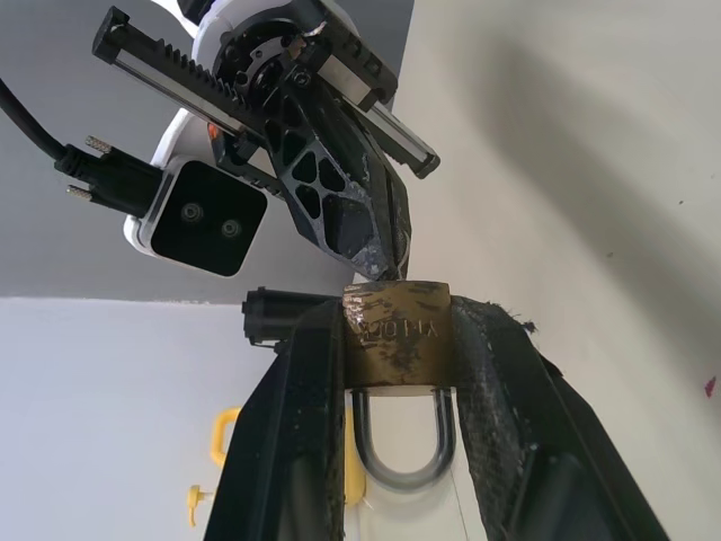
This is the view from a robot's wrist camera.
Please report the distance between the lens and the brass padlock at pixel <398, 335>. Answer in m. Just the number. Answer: 0.091
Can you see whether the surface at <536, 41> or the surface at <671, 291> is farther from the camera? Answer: surface at <536, 41>
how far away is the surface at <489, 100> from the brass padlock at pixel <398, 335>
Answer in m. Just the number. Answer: 0.282
